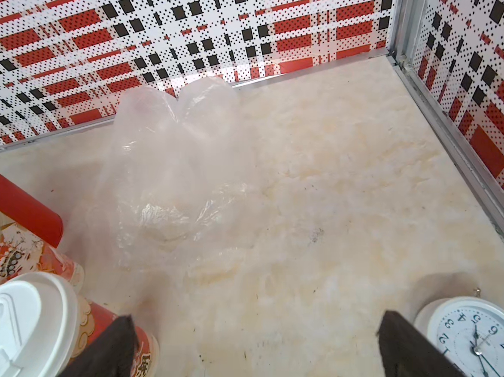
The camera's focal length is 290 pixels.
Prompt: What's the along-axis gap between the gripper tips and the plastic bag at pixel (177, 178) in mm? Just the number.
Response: 360

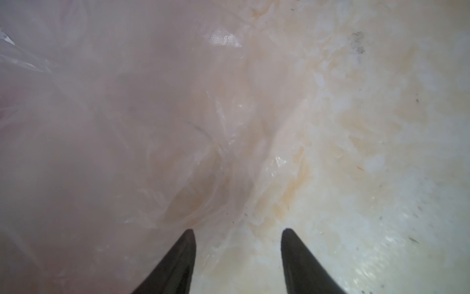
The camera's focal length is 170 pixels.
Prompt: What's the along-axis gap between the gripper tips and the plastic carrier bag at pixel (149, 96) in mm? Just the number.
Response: 119

